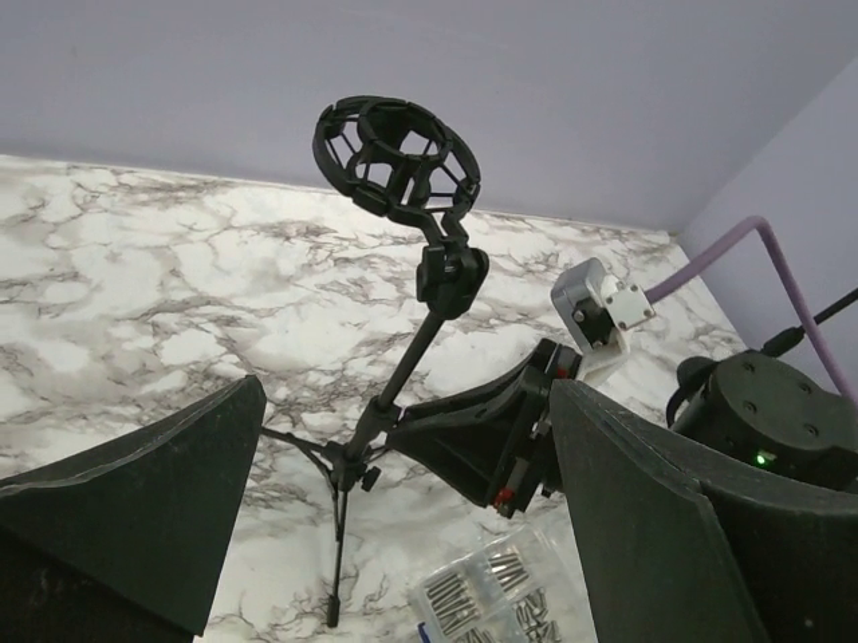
How far must the arm move sideways so the gripper is aligned with the parts bag located at 489,595?
6 cm to the right.
What is the projected distance from the fingertips to the parts bag located at 489,595 along the approach direction?
3 cm.
